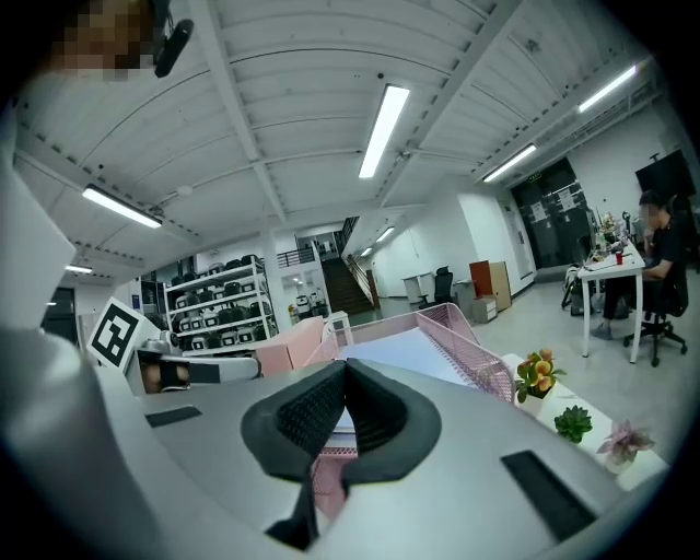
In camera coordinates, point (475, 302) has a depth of 2.4 m.
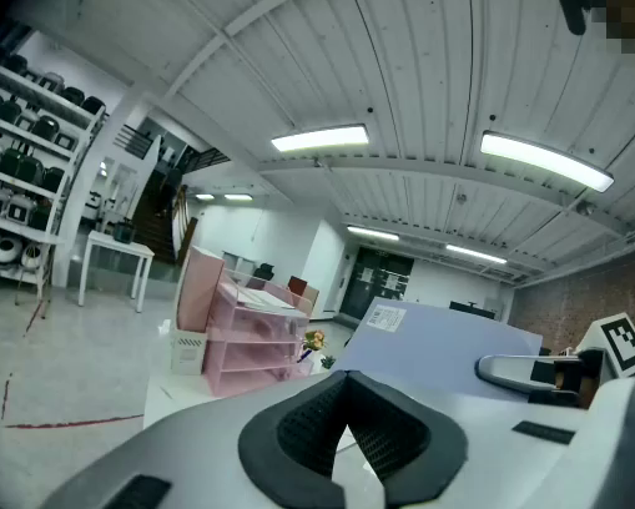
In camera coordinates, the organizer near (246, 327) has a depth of 0.4 m.
